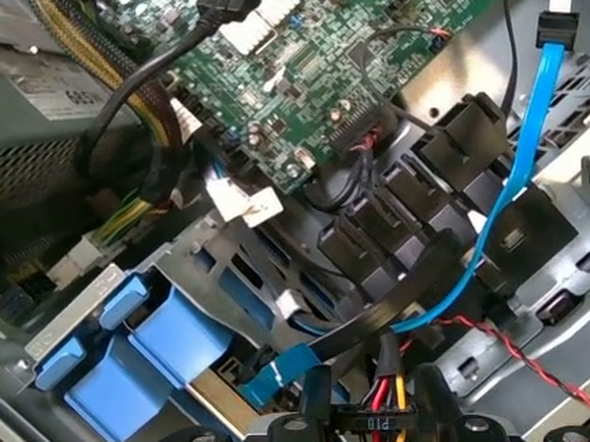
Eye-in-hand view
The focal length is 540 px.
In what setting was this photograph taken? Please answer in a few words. Inside an open computer case
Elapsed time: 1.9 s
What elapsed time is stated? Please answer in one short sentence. The stated elapsed time is 1.9 s.
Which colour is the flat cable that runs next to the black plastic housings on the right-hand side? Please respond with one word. Blue
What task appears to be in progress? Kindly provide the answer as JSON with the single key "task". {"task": "working on the internal cables and components of a computer"}
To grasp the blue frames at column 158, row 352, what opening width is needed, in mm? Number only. 35
